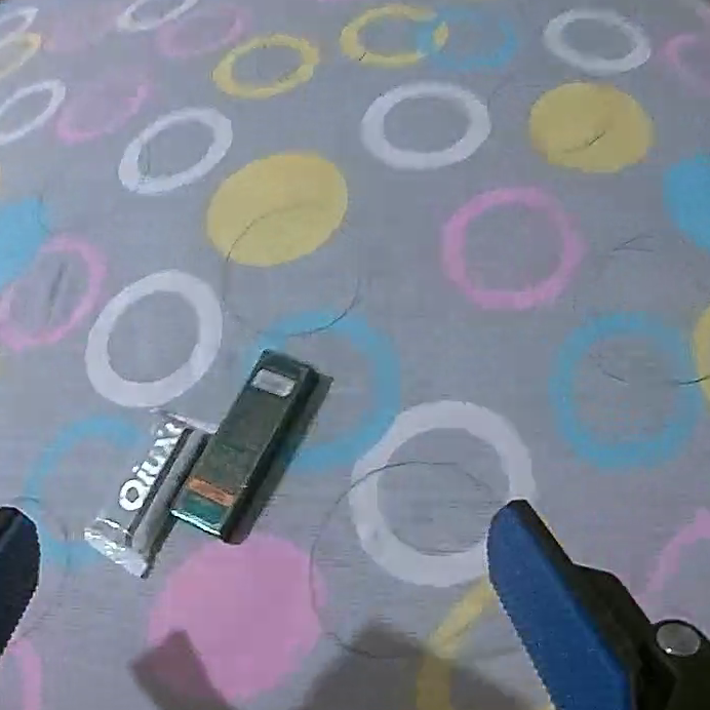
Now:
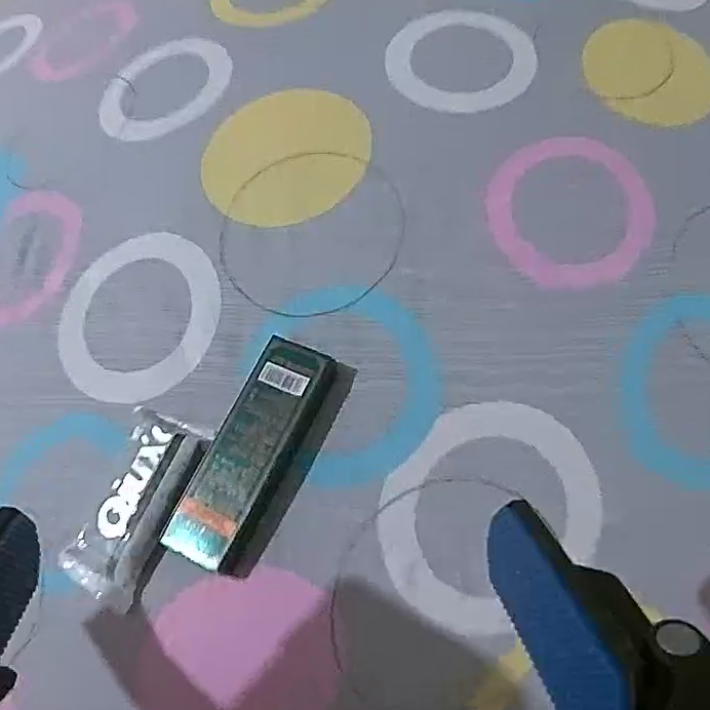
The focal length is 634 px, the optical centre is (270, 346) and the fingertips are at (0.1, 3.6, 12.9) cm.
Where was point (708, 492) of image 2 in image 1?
[630, 471]
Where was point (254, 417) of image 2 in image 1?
[250, 413]
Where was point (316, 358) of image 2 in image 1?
[300, 368]
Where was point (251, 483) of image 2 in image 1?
[246, 465]
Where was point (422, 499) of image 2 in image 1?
[384, 478]
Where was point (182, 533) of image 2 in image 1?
[189, 505]
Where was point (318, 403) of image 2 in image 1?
[301, 403]
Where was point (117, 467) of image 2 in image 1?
[136, 456]
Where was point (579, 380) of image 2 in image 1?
[516, 382]
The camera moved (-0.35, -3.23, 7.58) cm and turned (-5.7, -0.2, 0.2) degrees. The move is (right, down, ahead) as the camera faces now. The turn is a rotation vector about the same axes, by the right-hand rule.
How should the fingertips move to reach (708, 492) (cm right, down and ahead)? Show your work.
In image 1: (630, 471)
Lens distortion: too large to triangulate
Depth by eye ~ 25.0 cm
Right of the camera ~ 21.5 cm
Down from the camera ~ 7.2 cm
From the fingertips = (right, down, depth) - fingertips = (21.5, 7.2, 25.0) - (0.1, 3.6, 12.9) = (21.4, 3.6, 12.1) cm
Would closing now pinch that exact spot? no
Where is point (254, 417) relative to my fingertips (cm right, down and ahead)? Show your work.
In image 1: (250, 413)
Lens distortion: small
With the camera's turn undone = (250, 413) rotated by (5.7, 0.2, -0.2) degrees = (252, 350)
Parallax in y = 350 - 417 = -67 px
Pixels from centre = 350 - 346 = 4 px
Depth = (focal length * move down - pixels from centre * move ahead) / parallax = (634 * (-3.23) - 4 * 7.58) / (-67) = (-2047.82 - 30.32) / (-67) = -2078.14 / (-67) = 31.0 cm
Right of the camera = (x - centre x) * depth / focal length = (254 - 270) * 31.0 / 634 = -0.8 cm
Down from the camera = (y - centre y) * depth / focal length = (417 - 346) * 31.0 / 634 = 3.5 cm
From the fingertips = (right, down, depth) - fingertips = (-0.8, 3.5, 31.0) - (0.1, 3.6, 12.9) = (-0.9, -0.1, 18.1) cm
Would closing now pinch that exact spot? no
